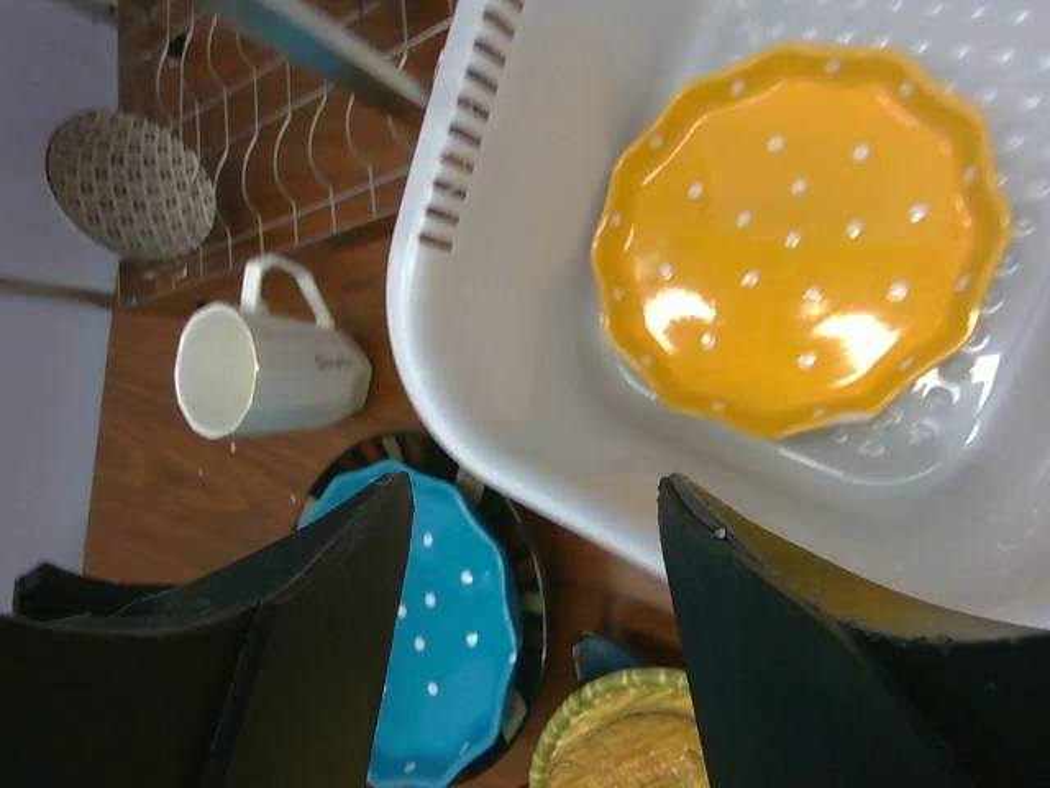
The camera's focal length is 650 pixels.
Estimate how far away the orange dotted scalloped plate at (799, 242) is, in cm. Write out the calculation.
Actual span: about 18.8 cm
Edges: (756, 58), (843, 419)
Span in pixels = sqrt((843 - 756)^2 + (419 - 58)^2) = 371 px
Depth = focal length * actual span / span in pixels = 650 * 18.8 / 371 = 32.9 cm
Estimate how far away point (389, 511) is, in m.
0.12
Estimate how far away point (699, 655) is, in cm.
11.1
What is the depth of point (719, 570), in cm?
9.9
